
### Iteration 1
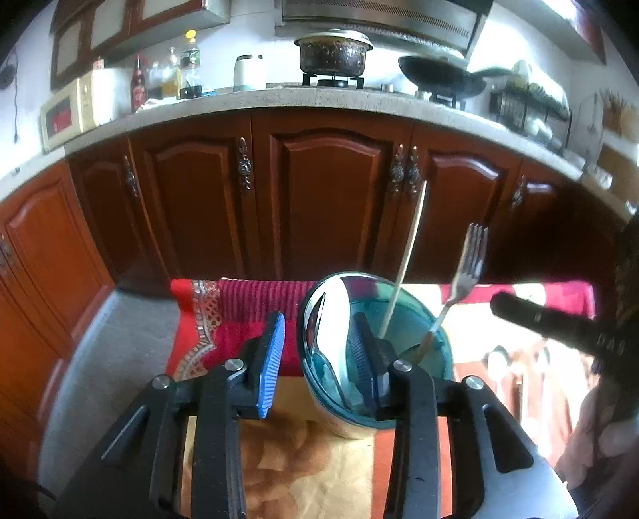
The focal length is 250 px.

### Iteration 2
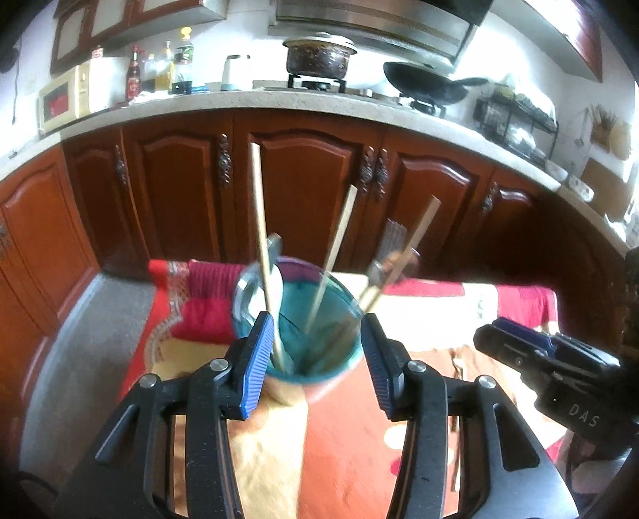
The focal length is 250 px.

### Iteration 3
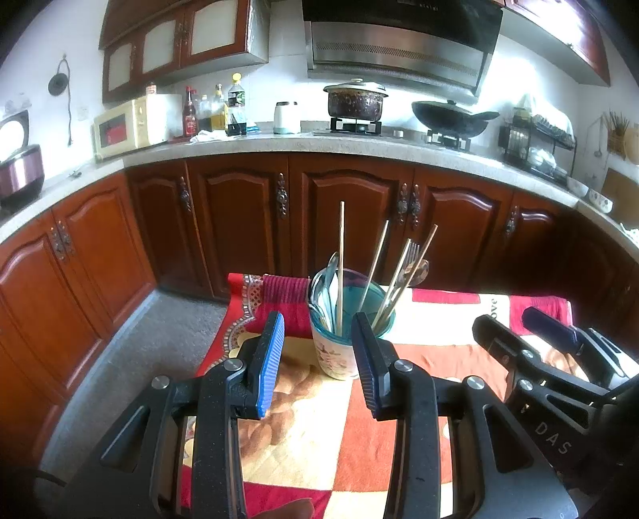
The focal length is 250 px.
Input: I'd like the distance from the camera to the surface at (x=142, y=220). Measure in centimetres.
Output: 94.4 cm
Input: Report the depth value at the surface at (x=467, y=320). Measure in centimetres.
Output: 41.7 cm
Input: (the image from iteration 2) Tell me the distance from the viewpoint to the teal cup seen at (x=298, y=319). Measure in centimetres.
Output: 25.0 cm
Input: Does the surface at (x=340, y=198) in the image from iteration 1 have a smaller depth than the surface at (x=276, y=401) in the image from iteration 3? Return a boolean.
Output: False
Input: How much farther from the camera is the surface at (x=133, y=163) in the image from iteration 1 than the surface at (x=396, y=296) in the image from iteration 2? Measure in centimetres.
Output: 20.3 cm
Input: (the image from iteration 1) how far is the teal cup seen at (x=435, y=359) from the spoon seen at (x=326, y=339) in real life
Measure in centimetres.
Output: 9.0 cm
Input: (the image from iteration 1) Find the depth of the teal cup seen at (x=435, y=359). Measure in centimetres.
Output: 16.8 cm
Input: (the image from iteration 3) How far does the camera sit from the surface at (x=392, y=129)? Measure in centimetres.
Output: 107.4 cm
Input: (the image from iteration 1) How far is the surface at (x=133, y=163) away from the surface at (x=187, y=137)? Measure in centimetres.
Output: 22.0 cm
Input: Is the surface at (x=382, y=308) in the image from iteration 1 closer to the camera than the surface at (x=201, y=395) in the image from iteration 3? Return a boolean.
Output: False
